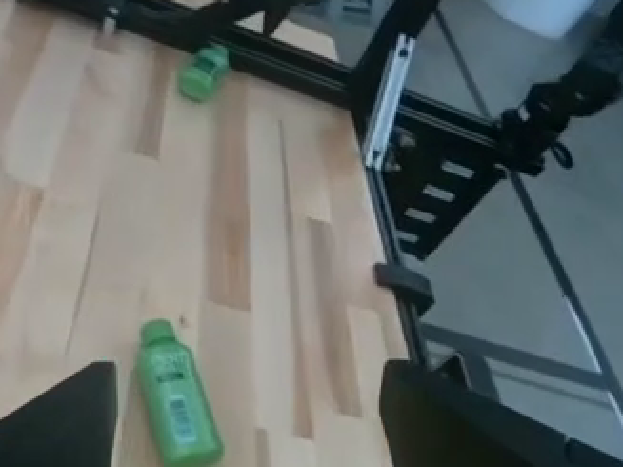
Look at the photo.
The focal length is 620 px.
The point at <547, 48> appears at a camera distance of 180 in.
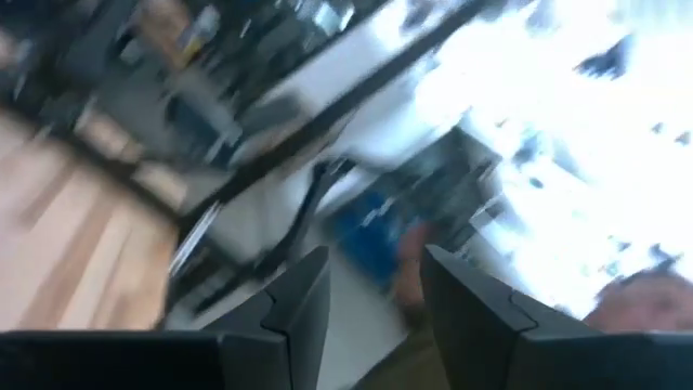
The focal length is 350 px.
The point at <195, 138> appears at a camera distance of 89 in.
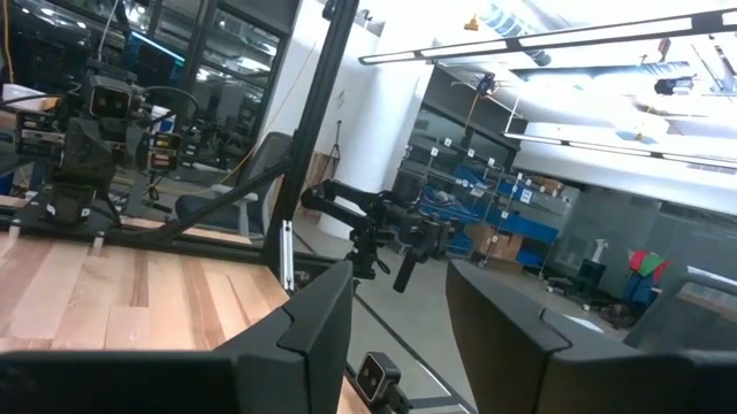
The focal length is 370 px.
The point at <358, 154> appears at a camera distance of 182 in.
